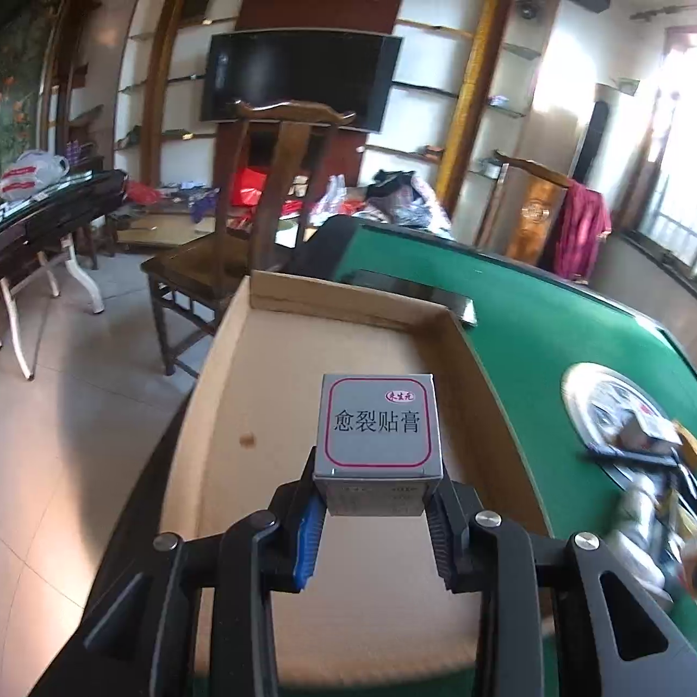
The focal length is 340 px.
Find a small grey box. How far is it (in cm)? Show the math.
Pixel: (377, 450)
Endpoints: (316, 445), (439, 445)
Size in pixels = 439 - 316 = 123 px
Actual size: about 3.3 cm
Depth = focal length * actual size / size in pixels = 340 * 3.3 / 123 = 9.1 cm
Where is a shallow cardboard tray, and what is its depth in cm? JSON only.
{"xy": [377, 614], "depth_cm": 13.7}
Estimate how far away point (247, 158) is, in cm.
185.1
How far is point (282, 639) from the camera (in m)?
0.12
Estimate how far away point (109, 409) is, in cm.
95.6
